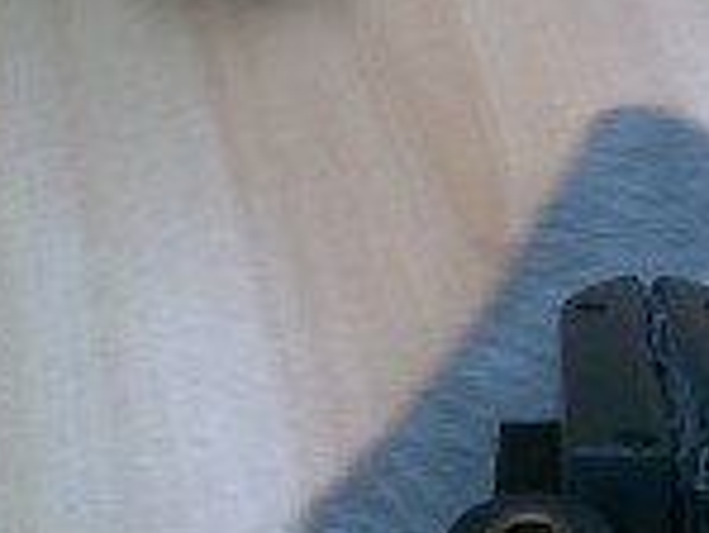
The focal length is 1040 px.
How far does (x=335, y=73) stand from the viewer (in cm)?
19.4

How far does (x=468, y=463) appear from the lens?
0.144 m

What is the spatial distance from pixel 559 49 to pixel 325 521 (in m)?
0.093

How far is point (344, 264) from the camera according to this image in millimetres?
172

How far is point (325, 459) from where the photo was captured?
0.155 metres

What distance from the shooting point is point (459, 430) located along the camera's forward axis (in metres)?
0.149

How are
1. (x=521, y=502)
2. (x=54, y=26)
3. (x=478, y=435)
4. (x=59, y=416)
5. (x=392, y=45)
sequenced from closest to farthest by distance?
(x=521, y=502) → (x=478, y=435) → (x=59, y=416) → (x=392, y=45) → (x=54, y=26)

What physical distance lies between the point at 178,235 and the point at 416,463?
60 mm

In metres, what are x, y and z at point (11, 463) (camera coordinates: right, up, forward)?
(-0.050, -0.030, 0.167)

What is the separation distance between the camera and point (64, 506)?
161mm

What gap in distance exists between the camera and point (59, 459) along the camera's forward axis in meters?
0.165

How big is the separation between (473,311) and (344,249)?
0.025 metres

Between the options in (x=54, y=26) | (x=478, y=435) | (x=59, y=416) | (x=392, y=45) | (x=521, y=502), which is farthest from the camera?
(x=54, y=26)

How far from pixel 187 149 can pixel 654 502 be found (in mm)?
134

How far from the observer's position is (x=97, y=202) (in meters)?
0.190

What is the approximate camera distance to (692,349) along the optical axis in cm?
8.7

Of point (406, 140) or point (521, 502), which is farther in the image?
point (406, 140)

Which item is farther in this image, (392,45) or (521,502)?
(392,45)

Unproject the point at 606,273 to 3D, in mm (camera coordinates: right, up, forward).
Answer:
(40, -1, 158)

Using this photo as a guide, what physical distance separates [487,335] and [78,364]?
65 mm

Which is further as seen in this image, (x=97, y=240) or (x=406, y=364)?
(x=97, y=240)

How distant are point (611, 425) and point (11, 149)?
14.9cm

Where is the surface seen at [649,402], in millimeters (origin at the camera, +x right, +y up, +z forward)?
(24, -11, 80)
